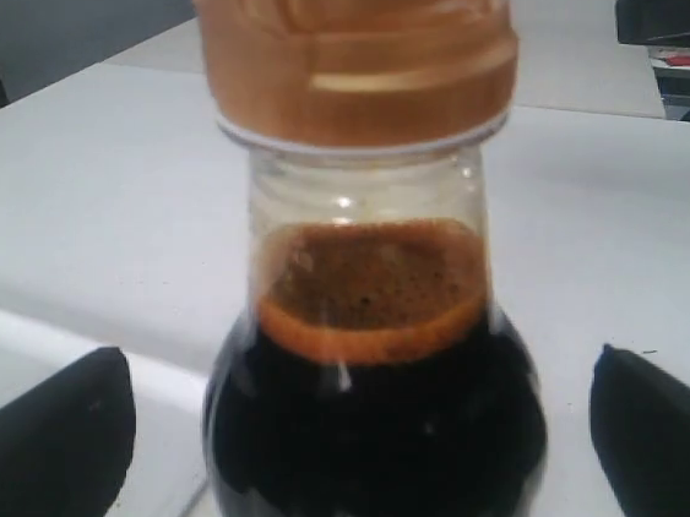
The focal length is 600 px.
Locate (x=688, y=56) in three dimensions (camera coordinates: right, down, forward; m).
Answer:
(1.388, -0.816, 2.401)

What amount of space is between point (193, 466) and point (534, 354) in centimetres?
18.2

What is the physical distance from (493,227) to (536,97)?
27.5cm

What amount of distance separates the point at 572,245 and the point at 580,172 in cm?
11.4

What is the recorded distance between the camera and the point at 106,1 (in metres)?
1.28

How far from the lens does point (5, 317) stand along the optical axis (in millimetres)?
373

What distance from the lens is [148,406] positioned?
31.2 centimetres

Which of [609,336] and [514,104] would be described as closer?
[609,336]

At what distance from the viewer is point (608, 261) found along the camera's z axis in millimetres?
394

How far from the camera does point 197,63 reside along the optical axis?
0.78m

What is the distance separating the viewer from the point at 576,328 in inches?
13.49

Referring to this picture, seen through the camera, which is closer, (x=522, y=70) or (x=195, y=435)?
(x=195, y=435)

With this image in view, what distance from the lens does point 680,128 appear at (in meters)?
0.56

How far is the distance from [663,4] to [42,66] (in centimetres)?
116.8

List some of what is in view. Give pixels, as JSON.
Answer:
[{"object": "bottle", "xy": [378, 428]}]

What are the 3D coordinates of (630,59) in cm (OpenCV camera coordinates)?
(34.7, -24.2, 72.2)

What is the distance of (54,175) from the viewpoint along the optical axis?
0.53 m

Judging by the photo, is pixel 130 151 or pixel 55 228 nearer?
pixel 55 228
